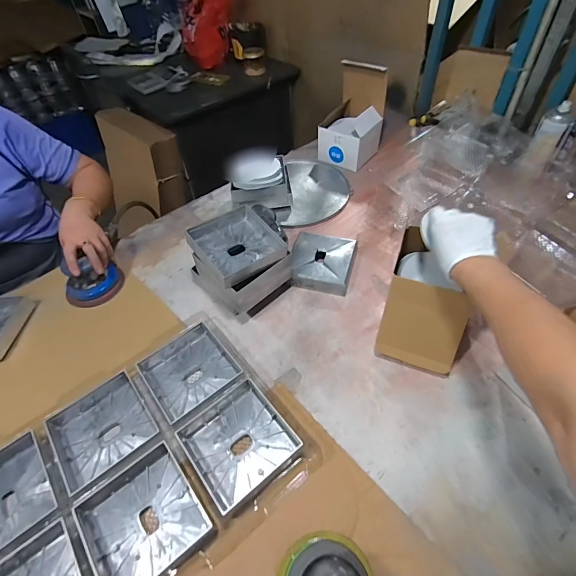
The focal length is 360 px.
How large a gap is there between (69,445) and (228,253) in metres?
0.395

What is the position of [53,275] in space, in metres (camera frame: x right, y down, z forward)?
(-0.512, -0.028, 0.792)

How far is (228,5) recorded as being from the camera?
1.620 metres

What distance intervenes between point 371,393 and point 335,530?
0.202 meters

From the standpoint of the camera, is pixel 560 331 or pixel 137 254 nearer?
pixel 560 331

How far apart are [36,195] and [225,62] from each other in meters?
1.187

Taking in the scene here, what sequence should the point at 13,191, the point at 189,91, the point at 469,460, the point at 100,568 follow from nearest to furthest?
the point at 100,568 < the point at 469,460 < the point at 13,191 < the point at 189,91

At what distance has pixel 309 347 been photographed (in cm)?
65.7

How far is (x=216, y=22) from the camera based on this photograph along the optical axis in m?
1.661

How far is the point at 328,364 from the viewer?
0.635m

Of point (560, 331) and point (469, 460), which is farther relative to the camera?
point (469, 460)

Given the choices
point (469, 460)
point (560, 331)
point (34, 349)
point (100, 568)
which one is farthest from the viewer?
point (34, 349)

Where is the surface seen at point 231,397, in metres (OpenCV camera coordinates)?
(-0.089, 0.175, 0.576)

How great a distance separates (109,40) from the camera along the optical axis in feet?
7.143

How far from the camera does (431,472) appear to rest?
20.05 inches

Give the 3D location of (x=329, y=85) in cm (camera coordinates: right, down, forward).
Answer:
(18.8, -90.7, 162.0)

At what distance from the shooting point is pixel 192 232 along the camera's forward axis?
66.6cm

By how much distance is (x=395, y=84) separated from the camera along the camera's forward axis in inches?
51.65

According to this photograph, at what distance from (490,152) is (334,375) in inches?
28.12

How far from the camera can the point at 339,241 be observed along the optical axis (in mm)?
779

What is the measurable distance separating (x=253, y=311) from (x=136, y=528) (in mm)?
386

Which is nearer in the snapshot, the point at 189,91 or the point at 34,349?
the point at 34,349

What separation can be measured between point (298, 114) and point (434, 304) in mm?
1510
